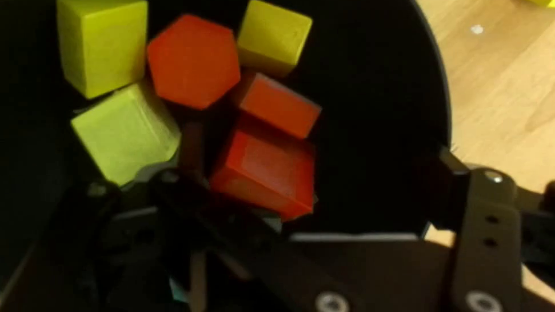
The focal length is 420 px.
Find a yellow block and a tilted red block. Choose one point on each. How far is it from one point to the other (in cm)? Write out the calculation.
Yellow block: pixel (103, 44), depth ≈ 15.2 cm
Tilted red block: pixel (269, 171), depth ≈ 16.8 cm
Offset in the image plane ≈ 7.9 cm
Depth offset = 16.8 - 15.2 = 1.6 cm
Distance = √(offset in the image plane² + depth offset²) = √(7.9² + 1.6²) = 8.1 cm
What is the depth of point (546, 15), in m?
0.220
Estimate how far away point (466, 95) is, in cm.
22.2
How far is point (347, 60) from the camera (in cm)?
17.9
